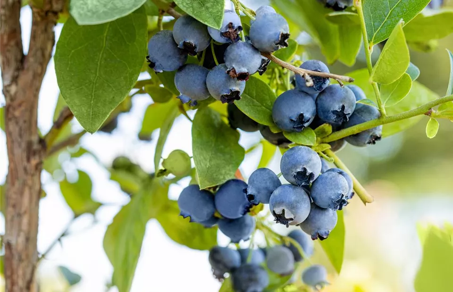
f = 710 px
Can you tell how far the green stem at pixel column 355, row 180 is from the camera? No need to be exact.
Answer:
The depth of the green stem at pixel column 355, row 180 is 278 mm.
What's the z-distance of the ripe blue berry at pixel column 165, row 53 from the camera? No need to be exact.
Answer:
Seen from the camera, the ripe blue berry at pixel column 165, row 53 lies at a depth of 262 mm.
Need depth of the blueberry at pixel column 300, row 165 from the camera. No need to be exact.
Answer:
In this image, the depth of the blueberry at pixel column 300, row 165 is roughly 256 mm.
